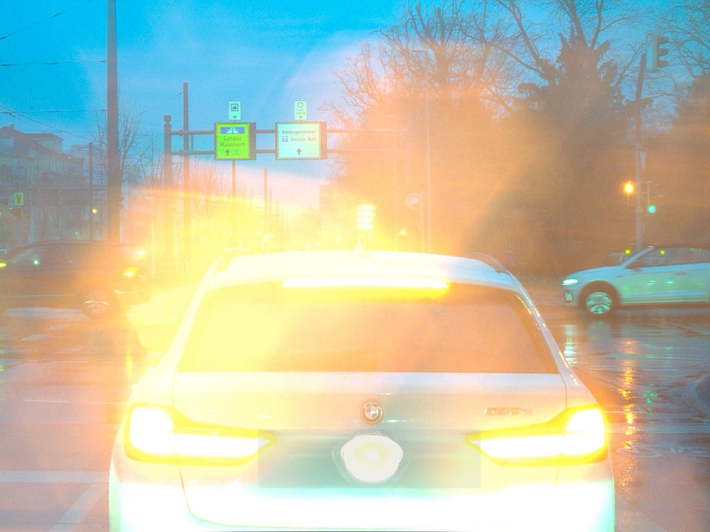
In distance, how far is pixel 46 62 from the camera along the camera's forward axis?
158 ft

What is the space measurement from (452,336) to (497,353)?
154mm

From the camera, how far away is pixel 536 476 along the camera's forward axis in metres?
4.86

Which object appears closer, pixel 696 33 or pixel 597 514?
pixel 597 514

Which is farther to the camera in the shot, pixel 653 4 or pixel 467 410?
pixel 653 4

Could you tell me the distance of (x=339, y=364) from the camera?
4.89 meters

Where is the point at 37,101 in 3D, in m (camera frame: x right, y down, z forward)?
(-10.14, -5.23, 48.41)

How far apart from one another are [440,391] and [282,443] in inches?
21.0

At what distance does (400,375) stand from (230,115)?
64.8 metres

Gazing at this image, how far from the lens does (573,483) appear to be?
16.1 ft

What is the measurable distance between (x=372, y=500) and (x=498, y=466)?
42cm

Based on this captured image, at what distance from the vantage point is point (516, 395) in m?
4.93

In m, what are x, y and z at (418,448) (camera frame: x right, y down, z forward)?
(0.20, 0.58, 4.89)

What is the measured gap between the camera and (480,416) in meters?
4.88

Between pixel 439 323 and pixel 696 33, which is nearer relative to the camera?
pixel 439 323

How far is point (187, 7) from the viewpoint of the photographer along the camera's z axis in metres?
68.3

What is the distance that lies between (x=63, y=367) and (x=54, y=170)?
44.8 m

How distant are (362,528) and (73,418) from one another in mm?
988

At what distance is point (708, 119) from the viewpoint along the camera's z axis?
1669 cm

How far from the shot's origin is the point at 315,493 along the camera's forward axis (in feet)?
15.9

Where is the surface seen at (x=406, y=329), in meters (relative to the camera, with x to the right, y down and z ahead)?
(0.17, 0.21, 4.93)
